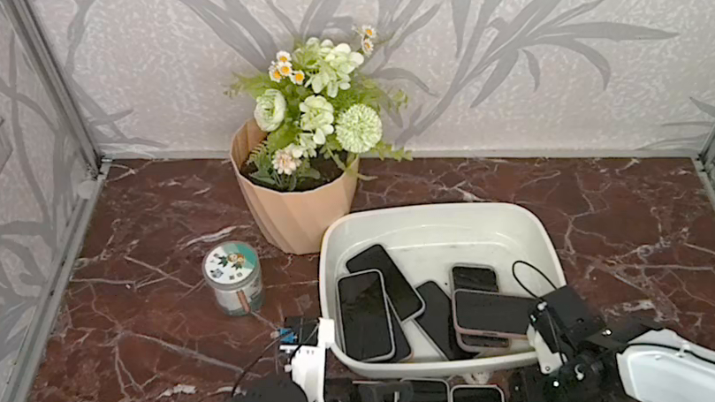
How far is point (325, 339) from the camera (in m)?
0.681
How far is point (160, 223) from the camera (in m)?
1.134
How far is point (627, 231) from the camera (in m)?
1.124
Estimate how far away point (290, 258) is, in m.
1.085
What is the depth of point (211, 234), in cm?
112.1
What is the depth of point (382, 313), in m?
0.973
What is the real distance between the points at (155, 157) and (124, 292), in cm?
30.3
